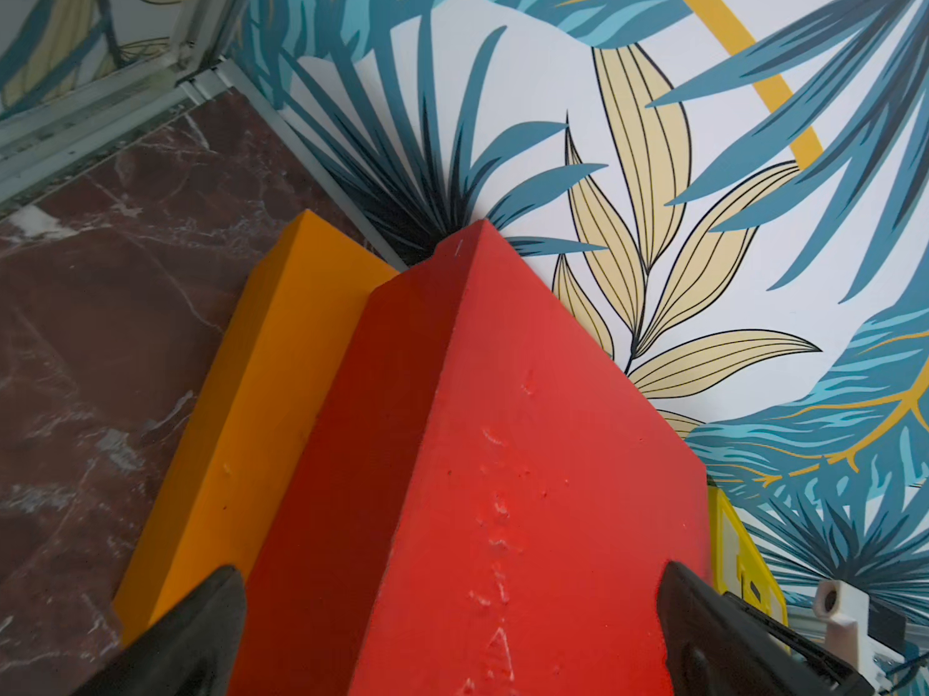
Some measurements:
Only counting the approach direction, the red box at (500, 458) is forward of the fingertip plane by 10.2 cm.
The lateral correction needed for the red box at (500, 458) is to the right.
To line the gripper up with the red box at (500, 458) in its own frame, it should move 2.6 cm to the right and 5.6 cm down.
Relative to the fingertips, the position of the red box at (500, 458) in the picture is higher.
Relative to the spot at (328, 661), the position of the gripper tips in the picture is higher.
